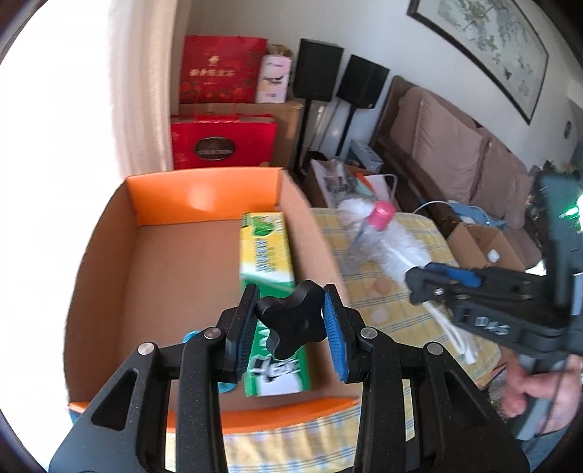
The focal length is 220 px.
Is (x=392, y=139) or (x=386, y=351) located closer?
(x=386, y=351)

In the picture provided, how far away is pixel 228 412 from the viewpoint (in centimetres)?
16.8

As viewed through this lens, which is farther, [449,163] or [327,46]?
[449,163]

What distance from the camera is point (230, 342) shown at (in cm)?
7.2

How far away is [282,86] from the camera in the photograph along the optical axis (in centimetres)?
59.3

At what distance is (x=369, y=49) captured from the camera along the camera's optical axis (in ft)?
2.362

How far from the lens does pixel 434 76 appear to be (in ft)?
2.680

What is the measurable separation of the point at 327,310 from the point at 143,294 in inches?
9.98

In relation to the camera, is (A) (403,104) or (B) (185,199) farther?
(A) (403,104)

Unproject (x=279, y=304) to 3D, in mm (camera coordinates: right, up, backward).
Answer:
(-5, -33, -103)

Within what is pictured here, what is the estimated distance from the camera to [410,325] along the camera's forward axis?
0.279 meters

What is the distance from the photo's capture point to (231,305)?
0.259 m

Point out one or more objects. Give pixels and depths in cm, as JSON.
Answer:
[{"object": "small round wooden lid", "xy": [380, 287], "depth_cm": 32.0}, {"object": "black star-shaped knob", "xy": [292, 329], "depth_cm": 10.4}, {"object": "orange cardboard box", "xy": [204, 193], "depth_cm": 30.6}]

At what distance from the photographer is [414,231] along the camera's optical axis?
1.432 ft

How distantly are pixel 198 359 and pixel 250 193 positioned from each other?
28.5cm

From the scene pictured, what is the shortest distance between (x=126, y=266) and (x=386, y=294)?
38.3 cm

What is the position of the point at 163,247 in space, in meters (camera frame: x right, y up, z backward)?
(-0.186, -0.019, -0.296)

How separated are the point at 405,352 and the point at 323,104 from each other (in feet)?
3.678
